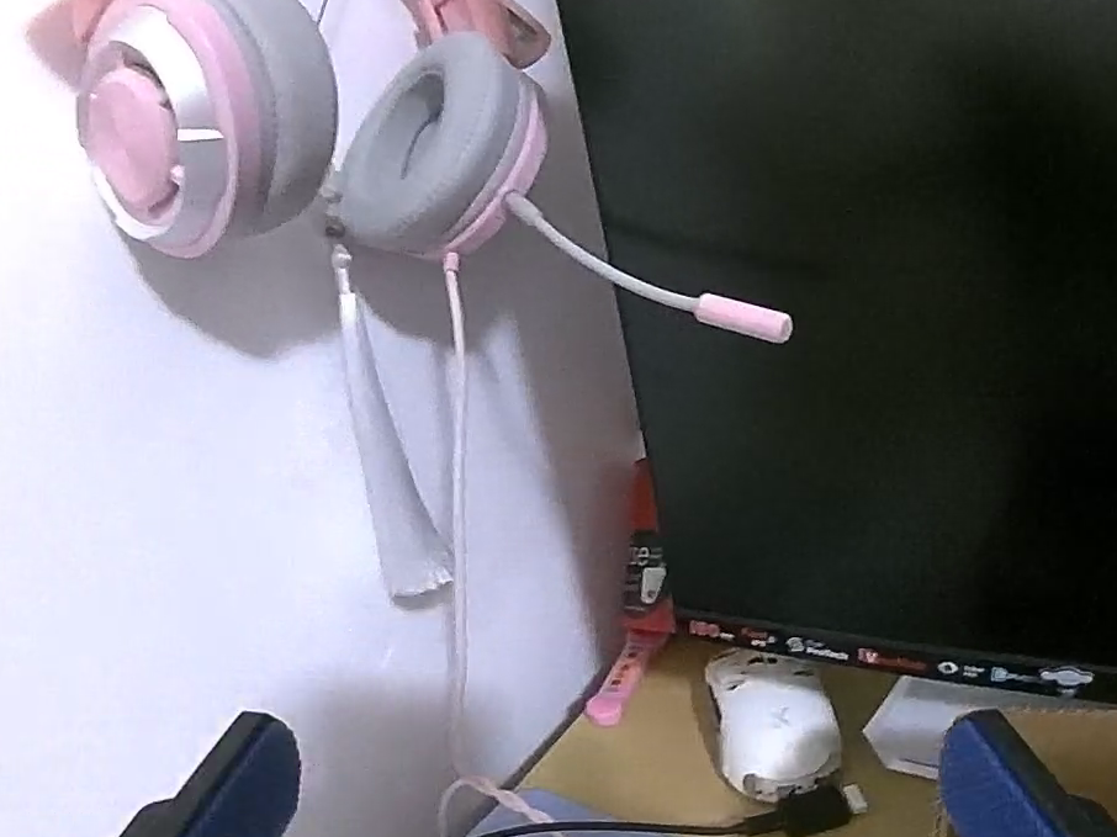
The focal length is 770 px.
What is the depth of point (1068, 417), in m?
0.212
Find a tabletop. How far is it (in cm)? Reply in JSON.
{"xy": [891, 800], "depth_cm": 33.9}
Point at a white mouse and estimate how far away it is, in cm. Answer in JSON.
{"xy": [774, 726], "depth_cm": 36.2}
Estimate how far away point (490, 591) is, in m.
0.413
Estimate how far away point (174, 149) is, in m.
0.173
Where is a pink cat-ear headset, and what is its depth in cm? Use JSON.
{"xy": [263, 73], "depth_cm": 17.1}
